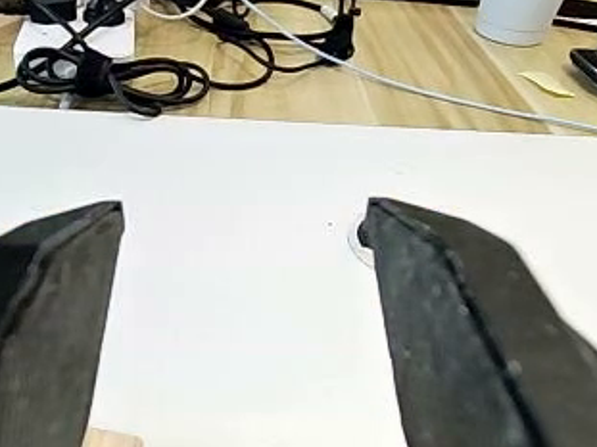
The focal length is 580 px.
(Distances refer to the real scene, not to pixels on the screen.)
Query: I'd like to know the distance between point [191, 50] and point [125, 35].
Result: approximately 6.6 centimetres
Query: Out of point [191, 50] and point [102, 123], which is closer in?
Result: point [102, 123]
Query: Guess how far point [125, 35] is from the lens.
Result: approximately 45.0 centimetres
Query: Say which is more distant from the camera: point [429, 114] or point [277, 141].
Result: point [429, 114]
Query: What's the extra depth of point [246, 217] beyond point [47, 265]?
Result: approximately 26.6 centimetres
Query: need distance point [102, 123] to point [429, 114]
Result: approximately 25.3 centimetres
